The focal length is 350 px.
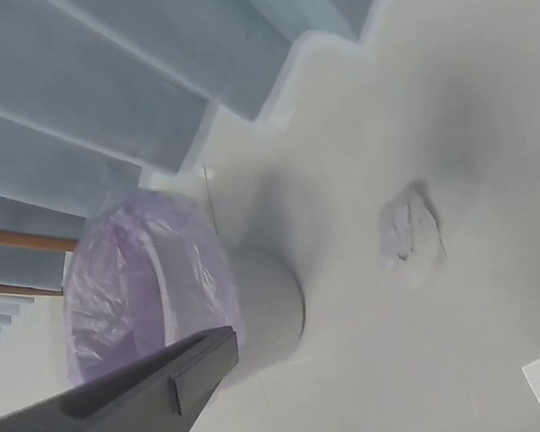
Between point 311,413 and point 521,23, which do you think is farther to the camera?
point 311,413

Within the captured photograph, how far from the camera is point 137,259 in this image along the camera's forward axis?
36.4 cm

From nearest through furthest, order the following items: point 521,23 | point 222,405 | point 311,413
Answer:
point 521,23
point 311,413
point 222,405

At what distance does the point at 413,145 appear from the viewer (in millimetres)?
425

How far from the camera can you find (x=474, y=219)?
1.191 ft

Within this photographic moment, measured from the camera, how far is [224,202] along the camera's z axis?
63.8cm

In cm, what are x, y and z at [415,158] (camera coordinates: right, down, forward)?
(18.4, -7.2, 42.2)

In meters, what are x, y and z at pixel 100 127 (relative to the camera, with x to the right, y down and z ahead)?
(-0.268, -0.126, 0.543)

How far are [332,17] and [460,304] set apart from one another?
0.409 meters

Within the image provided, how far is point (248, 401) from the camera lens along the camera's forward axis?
54.6 centimetres

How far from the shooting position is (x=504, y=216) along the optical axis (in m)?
0.338

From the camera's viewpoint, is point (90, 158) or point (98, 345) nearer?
point (98, 345)

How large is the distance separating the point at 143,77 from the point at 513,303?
24.29 inches

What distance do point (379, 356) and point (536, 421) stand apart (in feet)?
0.673

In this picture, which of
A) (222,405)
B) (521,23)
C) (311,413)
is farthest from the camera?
(222,405)

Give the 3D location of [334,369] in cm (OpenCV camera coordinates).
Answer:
(7.6, 20.9, 46.3)

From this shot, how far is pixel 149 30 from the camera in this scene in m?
0.397

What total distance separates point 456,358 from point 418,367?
4.9 centimetres

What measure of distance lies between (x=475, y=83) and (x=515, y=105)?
6.3cm

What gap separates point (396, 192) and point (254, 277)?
0.213 metres

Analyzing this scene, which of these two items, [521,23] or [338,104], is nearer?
[521,23]

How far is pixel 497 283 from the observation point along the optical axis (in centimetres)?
33.7

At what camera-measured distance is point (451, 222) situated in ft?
1.255
